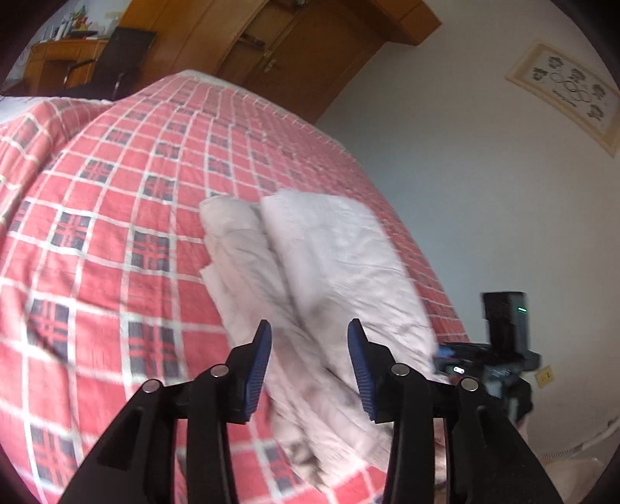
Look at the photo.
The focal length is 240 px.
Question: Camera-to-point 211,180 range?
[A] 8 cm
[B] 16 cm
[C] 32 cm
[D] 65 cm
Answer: C

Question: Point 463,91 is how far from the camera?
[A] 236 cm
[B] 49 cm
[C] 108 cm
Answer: C

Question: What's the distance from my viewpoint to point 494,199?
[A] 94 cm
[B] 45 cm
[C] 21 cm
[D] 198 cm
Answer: A

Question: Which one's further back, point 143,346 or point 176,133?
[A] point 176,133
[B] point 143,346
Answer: A

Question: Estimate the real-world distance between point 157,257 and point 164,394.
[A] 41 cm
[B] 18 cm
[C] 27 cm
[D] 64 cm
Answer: B

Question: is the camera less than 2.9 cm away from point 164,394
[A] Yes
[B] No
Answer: B

